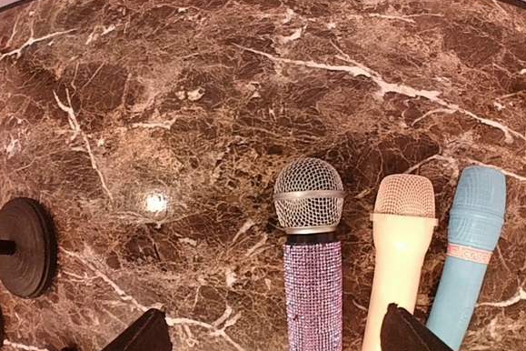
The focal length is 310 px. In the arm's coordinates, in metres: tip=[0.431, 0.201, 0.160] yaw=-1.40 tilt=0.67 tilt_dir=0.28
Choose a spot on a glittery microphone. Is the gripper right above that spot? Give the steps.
Glittery microphone: pixel (308, 198)
Going straight down, the gripper lands at: (291, 282)
Offset right in the picture ≈ 0.012 m
Offset up in the picture ≈ 0.055 m
Picture right, in the arm's axes = (cos(yaw), sin(yaw)) = (cos(-1.40), sin(-1.40)) = (0.170, -0.985)
Picture up, in the arm's axes = (-sin(yaw), cos(yaw)) = (0.985, 0.170)
Move = offset right × picture right + offset up × picture up = 0.012 × (0.170, -0.985) + 0.055 × (0.985, 0.170) = (0.056, -0.002) m
New position = tip + move = (0.431, 0.201) + (0.056, -0.002) = (0.487, 0.199) m
Distance to move = √(0.056² + (-0.002)²) = 0.056 m
Lined up (within 0.02 m)? 0.056 ≥ 0.02, so no
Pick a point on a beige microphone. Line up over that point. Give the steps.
Beige microphone: pixel (403, 219)
Going straight down, the gripper lands at: (291, 282)
Offset right in the picture ≈ 0.075 m
Offset up in the picture ≈ 0.039 m
Picture right, in the arm's axes = (cos(yaw), sin(yaw)) = (cos(-1.40), sin(-1.40)) = (0.170, -0.985)
Picture up, in the arm's axes = (-sin(yaw), cos(yaw)) = (0.985, 0.170)
Move = offset right × picture right + offset up × picture up = 0.075 × (0.170, -0.985) + 0.039 × (0.985, 0.170) = (0.051, -0.067) m
New position = tip + move = (0.431, 0.201) + (0.051, -0.067) = (0.482, 0.134) m
Distance to move = √(0.051² + (-0.067)²) = 0.084 m
Lined up before the move (within 0.02 m)? 0.084 ≥ 0.02, so no
